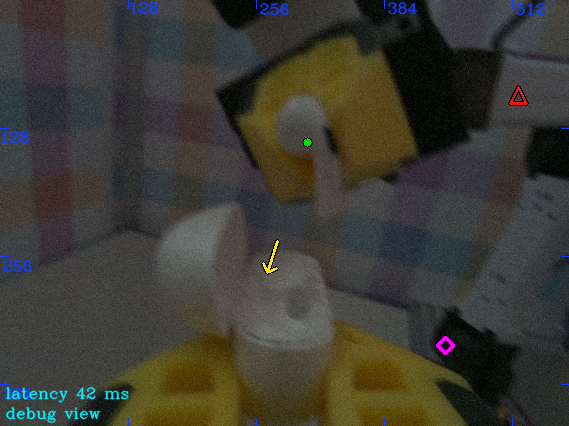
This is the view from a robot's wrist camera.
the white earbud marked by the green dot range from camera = 90 mm
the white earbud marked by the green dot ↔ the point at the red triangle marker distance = 271 mm
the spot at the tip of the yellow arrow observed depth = 82 mm
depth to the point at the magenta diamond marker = 433 mm
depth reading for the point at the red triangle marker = 275 mm
